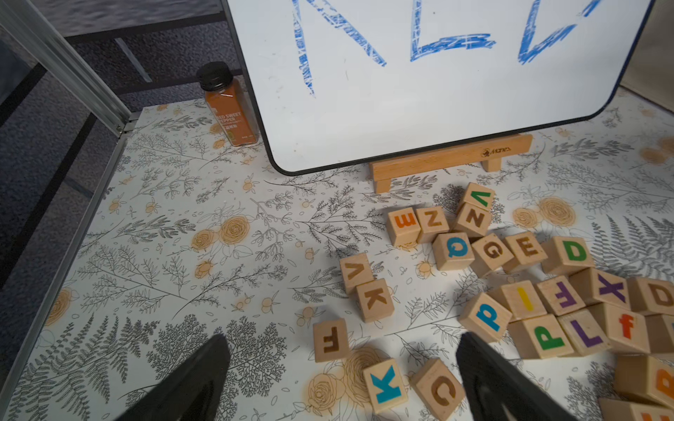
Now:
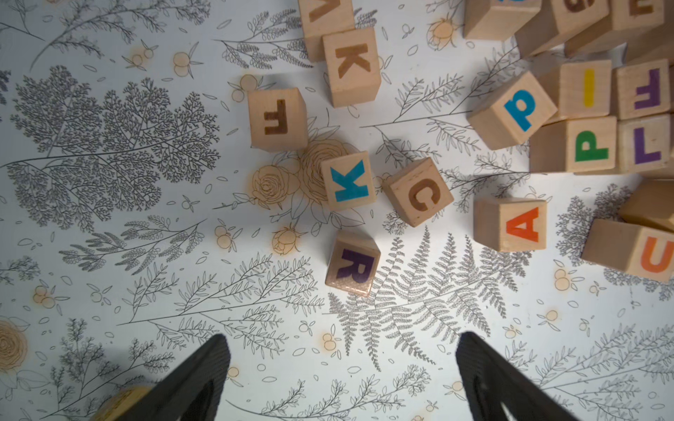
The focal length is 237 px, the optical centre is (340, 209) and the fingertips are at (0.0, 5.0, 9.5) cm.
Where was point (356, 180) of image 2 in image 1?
[390, 383]
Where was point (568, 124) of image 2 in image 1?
[524, 323]
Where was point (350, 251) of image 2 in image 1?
out of view
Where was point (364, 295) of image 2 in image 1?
out of view
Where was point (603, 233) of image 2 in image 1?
[614, 413]
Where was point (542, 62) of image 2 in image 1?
[493, 278]
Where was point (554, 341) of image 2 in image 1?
out of view
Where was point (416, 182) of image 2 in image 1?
[434, 380]
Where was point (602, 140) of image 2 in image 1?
[553, 332]
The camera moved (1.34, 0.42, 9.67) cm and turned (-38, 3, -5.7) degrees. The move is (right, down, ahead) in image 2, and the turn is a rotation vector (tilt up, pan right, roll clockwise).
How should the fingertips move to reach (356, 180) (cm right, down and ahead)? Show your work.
Match in image 1: (390, 383)
Lens distortion: small, but non-square pixels can throw off triangulation
Estimated depth ≈ 14.2 cm
Right of the camera = (x − centre x) × depth ÷ focal length = (356 − 340) × 14.2 ÷ 237 = 1.0 cm
Down from the camera = (y − centre y) × depth ÷ focal length = (180 − 209) × 14.2 ÷ 237 = -1.7 cm
Offset = (right, down, depth) − fingertips = (1.0, -1.7, 14.2) − (0.0, 5.0, 9.5) = (1.0, -6.7, 4.7) cm
Is that point where the fingertips would close? no
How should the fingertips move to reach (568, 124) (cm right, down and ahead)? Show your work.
Match in image 1: (524, 323)
Lens distortion: small
Without the rotation = (524, 323) rotated by (38, -3, 5.7) degrees = (486, 171)
Shift in x = 486 − 568 = -82 px
Pixels from centre = 486 − 340 = 146 px
Depth = (focal length × move right − pixels from centre × move ahead) ÷ shift = (237 × 1.34 − 146 × 9.67) ÷ (-82) = (317.58 − 1411.82) ÷ (-82) = -1094.24 ÷ (-82) = 13.3 cm
Right of the camera ≈ 12.9 cm
Down from the camera ≈ -4.5 cm
Offset = (right, down, depth) − fingertips = (12.9, -4.5, 13.3) − (0.0, 5.0, 9.5) = (12.9, -9.5, 3.8) cm
Is that point where the fingertips would close? no
